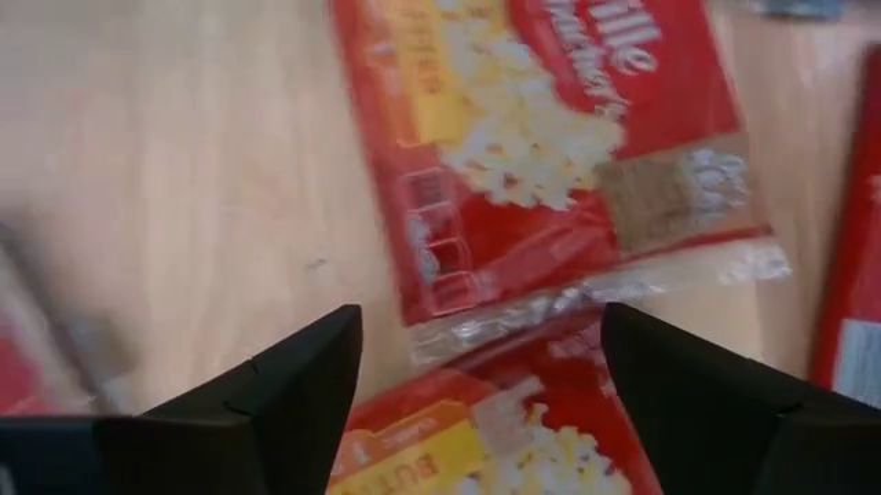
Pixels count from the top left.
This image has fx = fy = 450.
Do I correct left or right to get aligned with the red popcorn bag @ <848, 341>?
Right
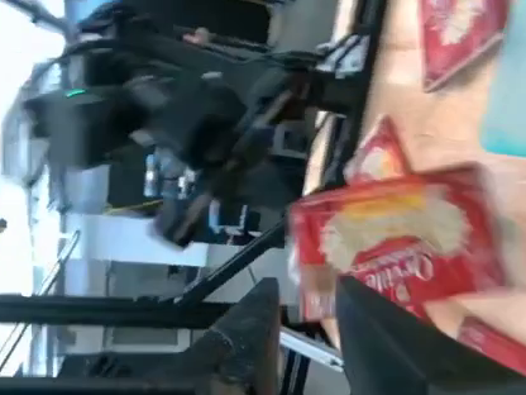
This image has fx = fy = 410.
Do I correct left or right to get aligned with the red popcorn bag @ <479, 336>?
Right
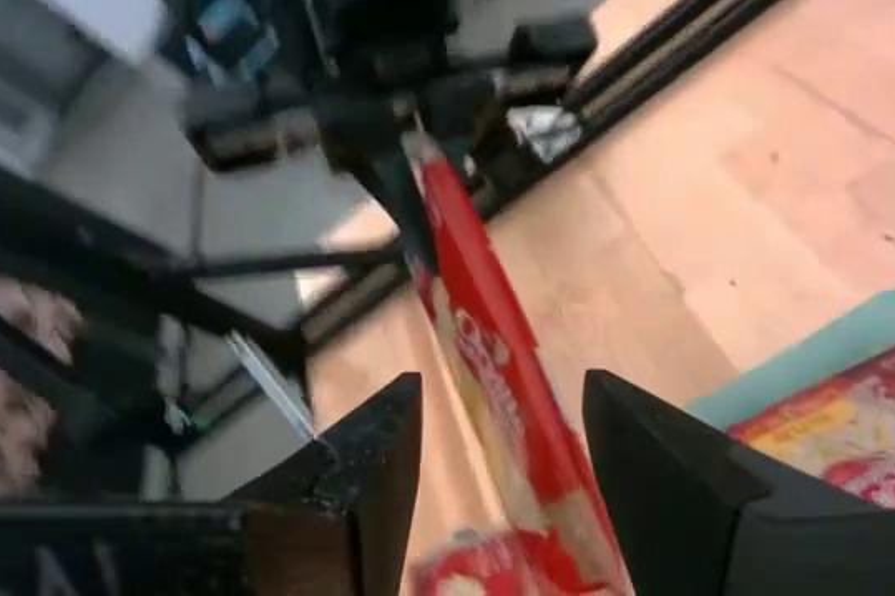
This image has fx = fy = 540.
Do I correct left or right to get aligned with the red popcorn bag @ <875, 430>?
Right
